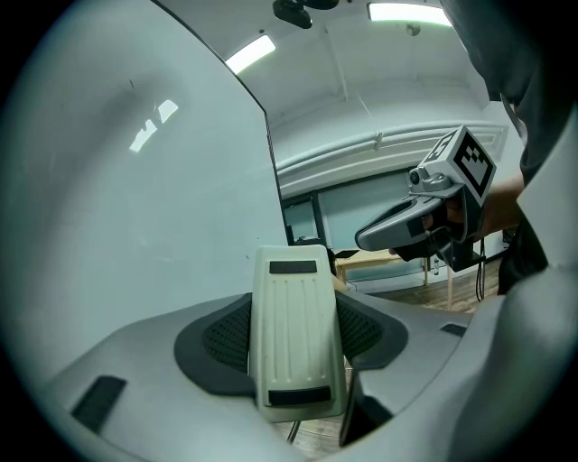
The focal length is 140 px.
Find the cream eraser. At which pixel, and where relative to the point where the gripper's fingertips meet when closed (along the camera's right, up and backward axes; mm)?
(295, 328), offset (-5, 0, 44)

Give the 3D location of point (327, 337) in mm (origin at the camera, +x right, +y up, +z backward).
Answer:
(21, -60, -64)

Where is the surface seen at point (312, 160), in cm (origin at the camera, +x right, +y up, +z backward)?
(28.9, 92.8, -164.1)

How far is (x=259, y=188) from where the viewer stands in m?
0.385

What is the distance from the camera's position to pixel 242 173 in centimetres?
31.6

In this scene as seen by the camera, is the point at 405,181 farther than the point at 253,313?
Yes

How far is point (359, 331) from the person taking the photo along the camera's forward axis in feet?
0.183

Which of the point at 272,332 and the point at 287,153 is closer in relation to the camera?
the point at 272,332

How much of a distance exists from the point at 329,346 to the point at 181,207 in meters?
0.226

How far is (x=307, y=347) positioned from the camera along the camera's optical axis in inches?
2.39

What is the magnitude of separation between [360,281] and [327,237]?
3.354 feet

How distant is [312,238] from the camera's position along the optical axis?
2.515 meters

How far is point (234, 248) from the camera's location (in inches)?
9.95

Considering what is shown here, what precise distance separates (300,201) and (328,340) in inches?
101.47

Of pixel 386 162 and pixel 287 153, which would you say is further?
pixel 287 153

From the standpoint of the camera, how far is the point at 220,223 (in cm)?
23.1

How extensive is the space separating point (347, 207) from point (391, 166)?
975 millimetres

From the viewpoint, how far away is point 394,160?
1.560 metres
